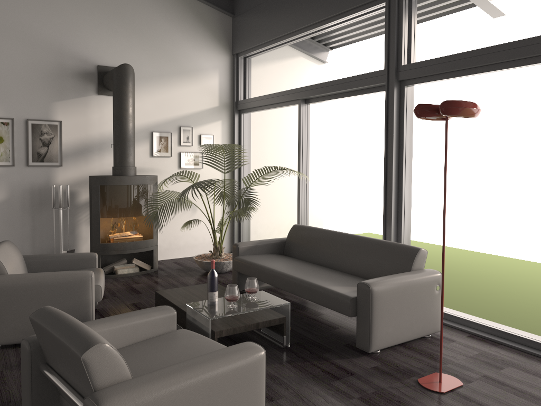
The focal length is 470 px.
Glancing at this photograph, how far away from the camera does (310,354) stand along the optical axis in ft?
11.3

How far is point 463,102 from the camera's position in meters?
2.77

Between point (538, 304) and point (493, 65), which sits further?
point (538, 304)

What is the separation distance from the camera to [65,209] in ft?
19.7

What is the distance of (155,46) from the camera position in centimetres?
657

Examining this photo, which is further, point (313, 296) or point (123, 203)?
point (123, 203)

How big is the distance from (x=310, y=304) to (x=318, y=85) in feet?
8.31

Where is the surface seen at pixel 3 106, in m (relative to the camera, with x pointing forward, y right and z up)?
(5.59, -3.18, 0.93)

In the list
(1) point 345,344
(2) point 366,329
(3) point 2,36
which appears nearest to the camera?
(2) point 366,329

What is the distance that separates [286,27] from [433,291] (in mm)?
3811

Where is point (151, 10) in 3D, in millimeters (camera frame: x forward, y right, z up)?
(6517, -1651, 2428)

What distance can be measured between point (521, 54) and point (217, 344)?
3034 mm

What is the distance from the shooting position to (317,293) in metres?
3.79

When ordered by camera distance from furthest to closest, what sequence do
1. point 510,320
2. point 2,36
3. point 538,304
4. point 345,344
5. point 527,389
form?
point 2,36
point 538,304
point 510,320
point 345,344
point 527,389

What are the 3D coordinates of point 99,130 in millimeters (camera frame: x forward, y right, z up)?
(6199, -2270, 722)

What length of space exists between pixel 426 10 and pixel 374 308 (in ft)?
15.1

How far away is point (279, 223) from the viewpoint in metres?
7.86

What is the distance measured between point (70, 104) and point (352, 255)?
13.3 ft

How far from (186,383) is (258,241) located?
3.28 m

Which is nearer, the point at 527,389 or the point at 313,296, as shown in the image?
the point at 527,389

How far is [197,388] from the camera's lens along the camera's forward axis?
1.95m

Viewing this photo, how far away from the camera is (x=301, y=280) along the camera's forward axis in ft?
13.1

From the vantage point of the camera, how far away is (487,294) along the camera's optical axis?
508 centimetres
